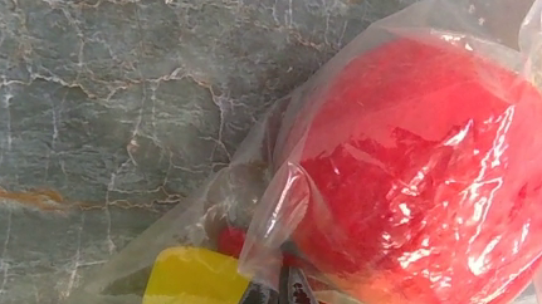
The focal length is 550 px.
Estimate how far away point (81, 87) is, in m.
0.142
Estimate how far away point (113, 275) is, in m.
0.164
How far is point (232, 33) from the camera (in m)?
0.158
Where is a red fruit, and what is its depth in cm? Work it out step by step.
Pixel: (431, 147)
Edge pixels: (338, 287), (516, 75)
Size in the image = √((516 - 338)² + (287 - 75)²) = 277 px
Physical size ≈ 6.6 cm
Distance from the camera = focal length · physical size / size in the image = 550 · 6.6 / 277 = 13.1 cm
